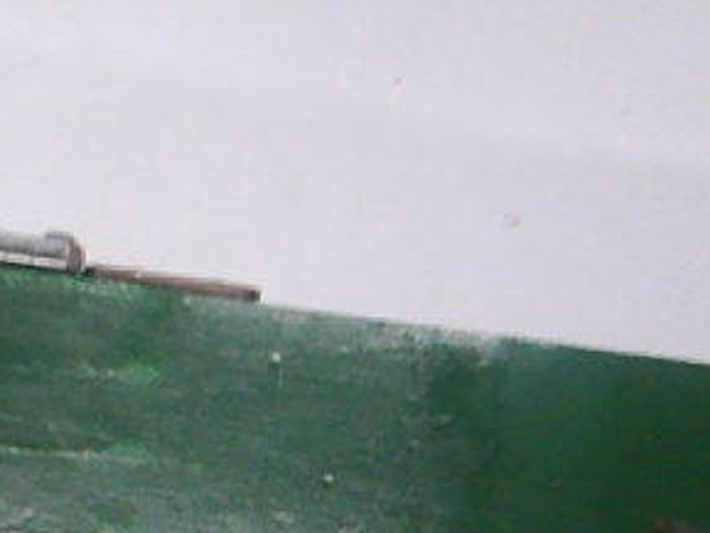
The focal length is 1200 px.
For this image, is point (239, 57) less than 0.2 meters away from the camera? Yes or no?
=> No
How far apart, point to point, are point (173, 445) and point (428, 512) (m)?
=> 0.046 meters
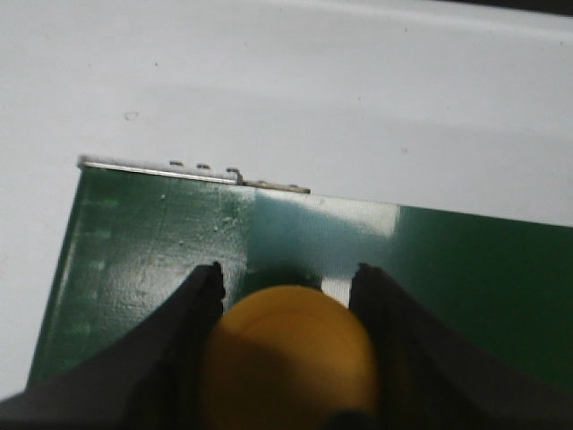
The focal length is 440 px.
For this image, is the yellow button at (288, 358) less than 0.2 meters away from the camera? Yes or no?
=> Yes
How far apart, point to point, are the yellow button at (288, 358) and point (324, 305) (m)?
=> 0.016 meters
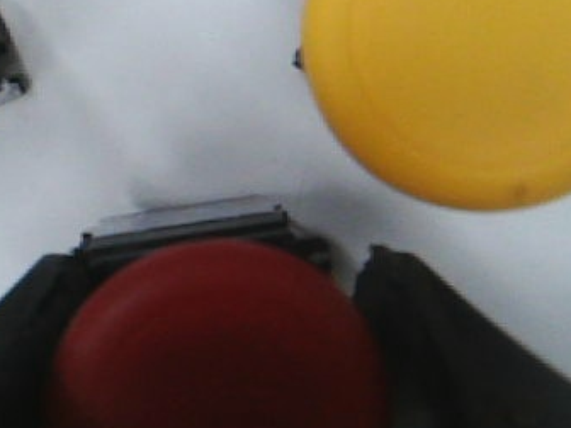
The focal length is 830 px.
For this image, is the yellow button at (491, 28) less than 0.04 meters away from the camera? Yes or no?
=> No
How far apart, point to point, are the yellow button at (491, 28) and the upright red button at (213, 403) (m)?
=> 0.050 meters
